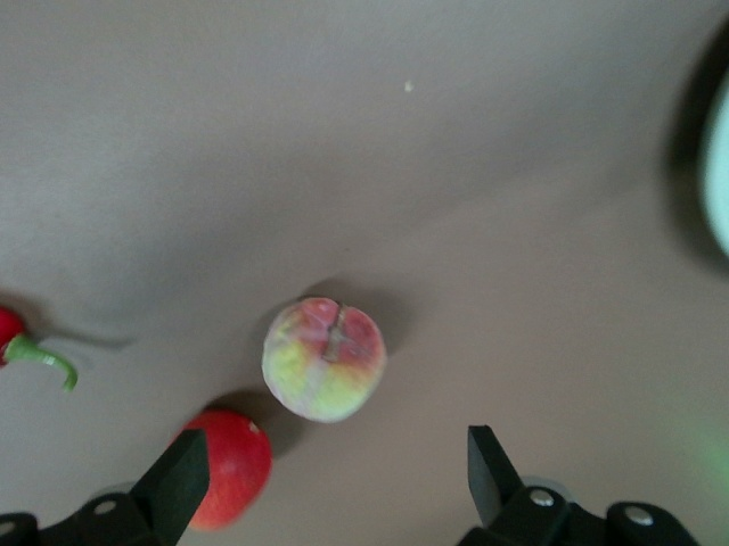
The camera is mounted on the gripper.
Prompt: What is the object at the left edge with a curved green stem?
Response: A red pepper

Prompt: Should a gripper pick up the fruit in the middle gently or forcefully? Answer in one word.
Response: Gently

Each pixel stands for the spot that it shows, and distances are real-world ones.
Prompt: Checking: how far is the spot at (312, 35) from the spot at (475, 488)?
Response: ~0.230 metres

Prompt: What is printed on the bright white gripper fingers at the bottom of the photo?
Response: Nothing; the gripper fingers are black

